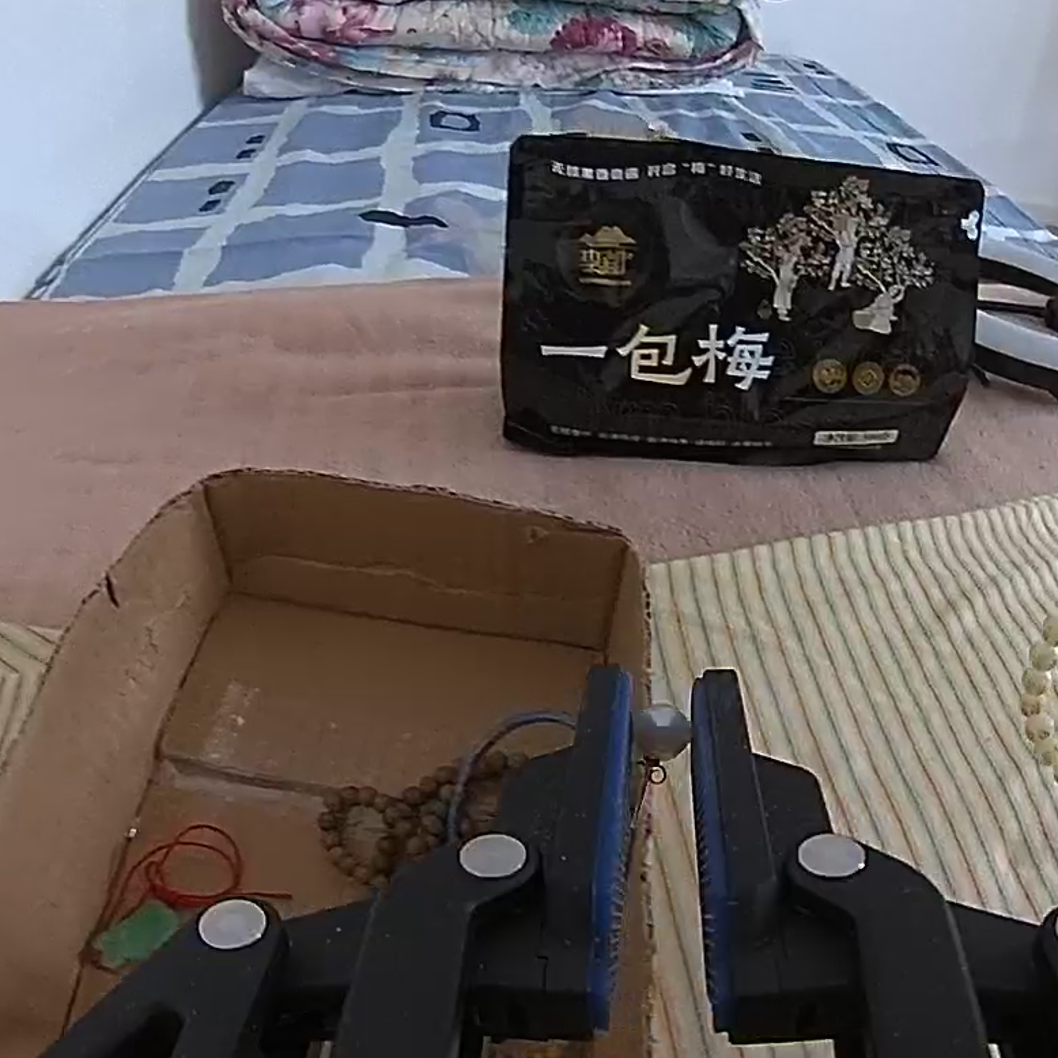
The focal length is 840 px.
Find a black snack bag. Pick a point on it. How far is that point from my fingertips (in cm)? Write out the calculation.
Where the fingertips would meet: at (652, 698), depth ≈ 13.1 cm
Black snack bag: at (739, 322), depth ≈ 39.3 cm
Forward = object depth − fingertip depth = 39.3 − 13.1 = 26.2 cm
Right of the fingertips ≈ 4.1 cm
Down from the fingertips ≈ -10.9 cm
Straight-line distance = √(forward² + right² + down²) = √(26.2² + 4.1² + (-10.9)²) = 28.7 cm
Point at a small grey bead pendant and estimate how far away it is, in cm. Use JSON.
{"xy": [662, 732], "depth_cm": 11.8}
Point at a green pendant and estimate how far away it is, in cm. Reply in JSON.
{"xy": [161, 909], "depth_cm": 20.0}
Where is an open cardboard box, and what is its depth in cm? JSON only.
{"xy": [408, 518], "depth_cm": 28.1}
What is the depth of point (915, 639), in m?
0.336
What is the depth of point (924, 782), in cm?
28.0
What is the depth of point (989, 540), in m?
0.389
